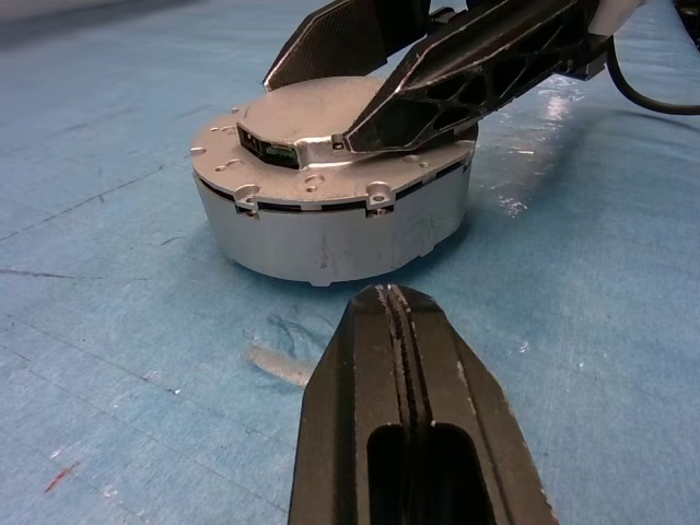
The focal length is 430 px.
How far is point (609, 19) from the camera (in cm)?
12.5
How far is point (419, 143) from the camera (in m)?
0.12
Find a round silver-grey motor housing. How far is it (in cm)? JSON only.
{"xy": [302, 208], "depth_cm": 11.4}
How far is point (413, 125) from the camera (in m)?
0.12
